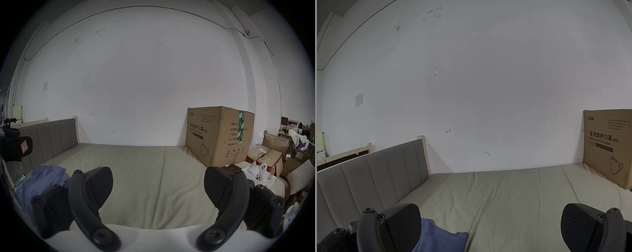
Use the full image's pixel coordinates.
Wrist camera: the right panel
[request] I want to know how far the surface at column 462, row 211 is from the camera.
[reply] around 57.3 cm
[request] the depth at the surface at column 409, row 66?
[reply] around 124.6 cm
[request] Less than 100 cm from the camera: is that where the surface at column 516, row 186 is?
[reply] yes
[request] In this picture, how far from the camera is the surface at column 428, row 153?
[reply] around 122.5 cm
